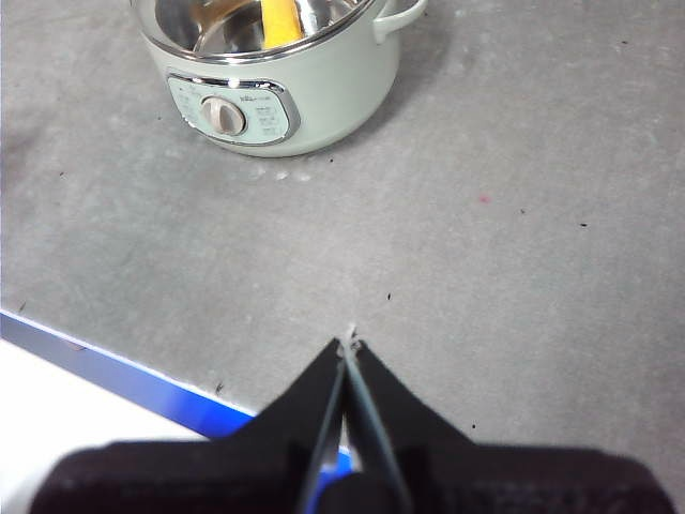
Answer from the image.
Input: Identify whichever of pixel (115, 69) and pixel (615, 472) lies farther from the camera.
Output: pixel (115, 69)
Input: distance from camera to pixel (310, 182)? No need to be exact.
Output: 49 cm
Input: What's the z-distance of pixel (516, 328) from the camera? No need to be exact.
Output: 39 cm
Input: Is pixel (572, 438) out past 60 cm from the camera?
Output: no
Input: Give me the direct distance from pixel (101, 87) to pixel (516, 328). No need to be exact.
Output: 55 cm
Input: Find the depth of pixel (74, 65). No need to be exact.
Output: 61 cm
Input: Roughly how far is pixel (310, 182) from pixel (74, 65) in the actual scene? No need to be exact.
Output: 37 cm
